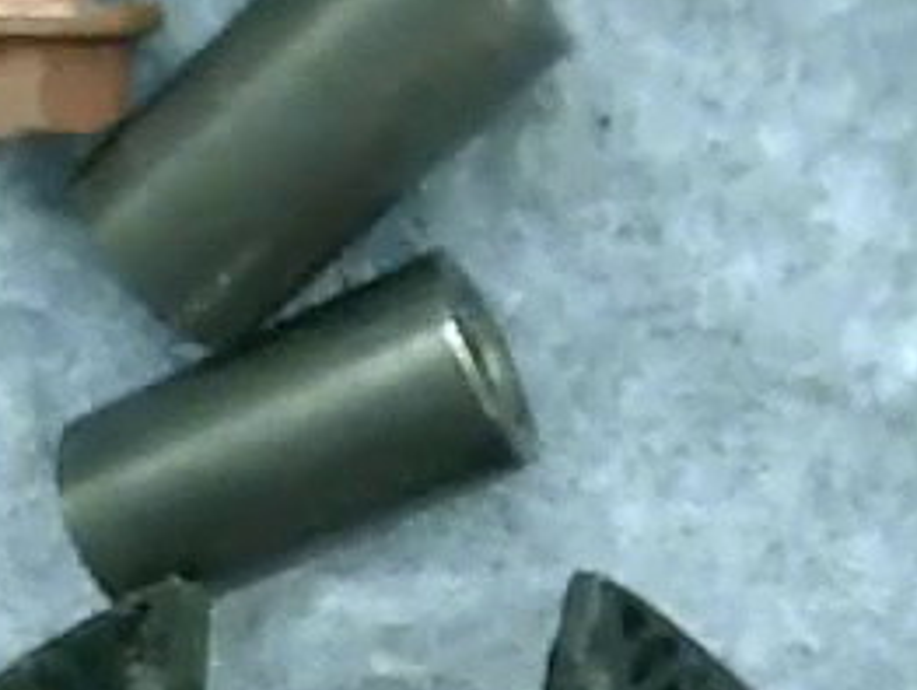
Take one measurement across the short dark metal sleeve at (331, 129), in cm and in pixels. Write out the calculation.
Real size ≈ 1.6 cm
Endpoints: (233, 26), (397, 197)
Size in pixels = √((397 − 233)² + (197 − 26)²) = 237 px
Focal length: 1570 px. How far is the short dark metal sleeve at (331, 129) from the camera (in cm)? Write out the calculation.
Distance = focal length × real size / size in pixels = 1570 × 1.6 / 237 = 10.6 cm
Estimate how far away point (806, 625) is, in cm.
13.1
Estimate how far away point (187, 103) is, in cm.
11.0
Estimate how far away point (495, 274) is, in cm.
12.5
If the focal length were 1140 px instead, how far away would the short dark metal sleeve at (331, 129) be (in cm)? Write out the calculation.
Distance = focal length × real size / size in pixels = 1140 × 1.6 / 237 = 7.7 cm
